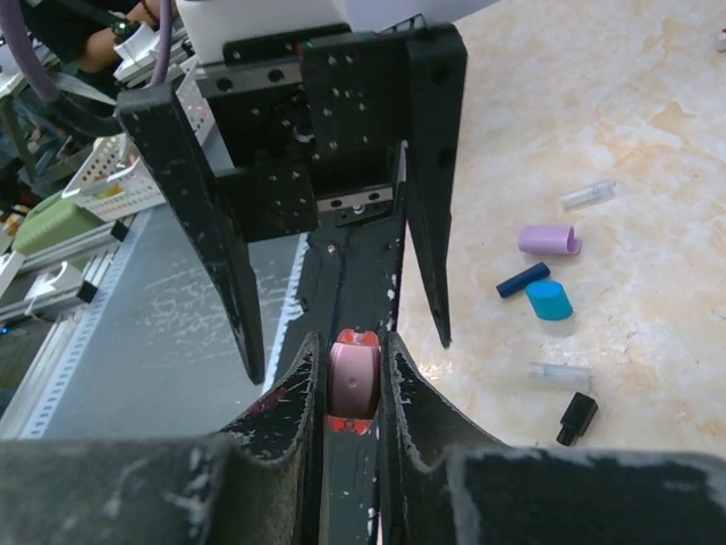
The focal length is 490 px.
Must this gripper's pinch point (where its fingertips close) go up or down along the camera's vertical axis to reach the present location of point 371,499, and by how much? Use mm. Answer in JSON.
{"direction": "down", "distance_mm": 139}

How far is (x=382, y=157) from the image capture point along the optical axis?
240 mm

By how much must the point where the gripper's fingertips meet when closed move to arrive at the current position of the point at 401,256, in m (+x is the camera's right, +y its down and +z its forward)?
(0.038, -0.037, 0.322)

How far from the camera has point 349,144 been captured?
0.683ft

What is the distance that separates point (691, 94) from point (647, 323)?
0.221m

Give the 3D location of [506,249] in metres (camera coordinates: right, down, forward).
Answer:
(0.121, -0.020, 0.412)

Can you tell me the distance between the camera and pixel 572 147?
17.29 inches

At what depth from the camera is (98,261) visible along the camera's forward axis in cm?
81.5

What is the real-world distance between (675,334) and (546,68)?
0.335 meters

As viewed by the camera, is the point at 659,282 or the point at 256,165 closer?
the point at 256,165

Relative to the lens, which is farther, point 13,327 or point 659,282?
point 13,327

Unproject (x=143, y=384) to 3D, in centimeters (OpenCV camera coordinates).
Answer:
(-24.8, 12.6, 55.5)

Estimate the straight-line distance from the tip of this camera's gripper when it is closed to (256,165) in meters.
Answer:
0.106

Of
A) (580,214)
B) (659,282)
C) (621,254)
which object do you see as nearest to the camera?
(659,282)

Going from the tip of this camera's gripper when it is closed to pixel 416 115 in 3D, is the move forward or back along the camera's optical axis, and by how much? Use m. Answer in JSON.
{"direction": "forward", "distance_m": 0.036}

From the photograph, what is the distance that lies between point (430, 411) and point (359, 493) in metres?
0.297

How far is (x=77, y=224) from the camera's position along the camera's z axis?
7.064 feet

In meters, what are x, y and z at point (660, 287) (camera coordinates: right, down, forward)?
(0.202, 0.010, 0.327)

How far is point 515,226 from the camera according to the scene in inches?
16.58

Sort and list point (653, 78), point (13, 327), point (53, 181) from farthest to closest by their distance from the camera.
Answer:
point (53, 181) → point (13, 327) → point (653, 78)

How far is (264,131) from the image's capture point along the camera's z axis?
211 mm

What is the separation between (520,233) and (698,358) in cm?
16.6

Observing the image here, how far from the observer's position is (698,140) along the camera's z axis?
37.6 cm

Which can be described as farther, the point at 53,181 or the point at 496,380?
the point at 53,181

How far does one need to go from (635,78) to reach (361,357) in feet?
1.499

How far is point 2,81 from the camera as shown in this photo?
250.4cm

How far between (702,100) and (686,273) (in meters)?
0.171
